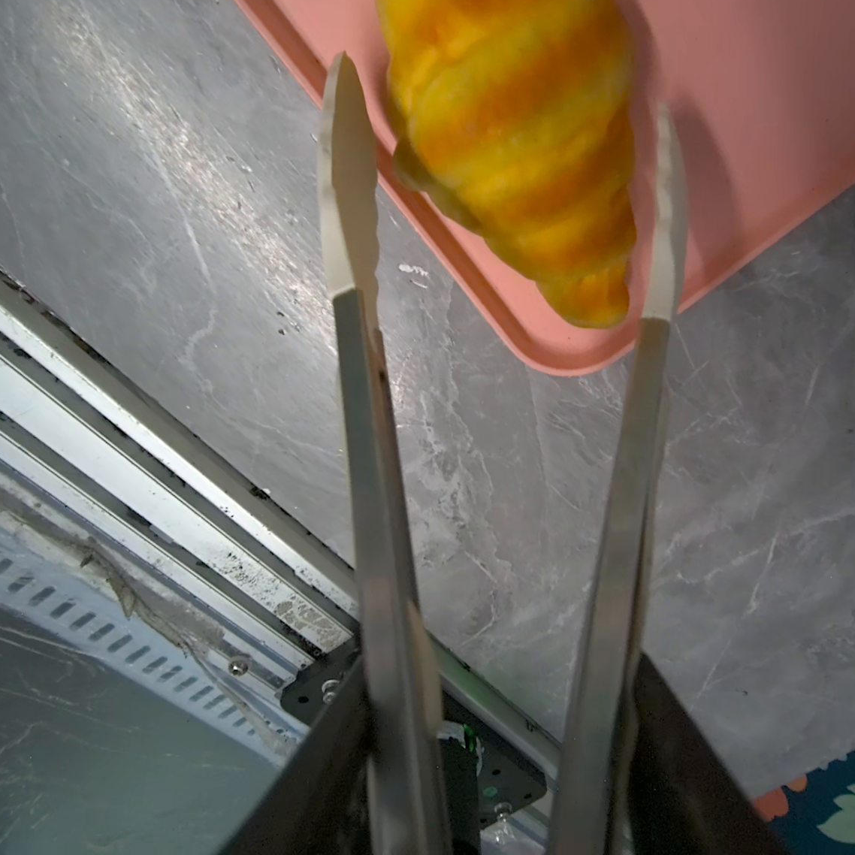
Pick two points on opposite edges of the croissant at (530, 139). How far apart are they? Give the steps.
Actual size ≈ 7.3 cm
Endpoints: (398, 142), (632, 137)
Size in the image = sqrt((632 - 398)^2 + (142 - 137)^2) = 234 px
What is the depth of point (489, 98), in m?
0.140
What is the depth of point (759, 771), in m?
0.402
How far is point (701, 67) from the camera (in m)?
0.185
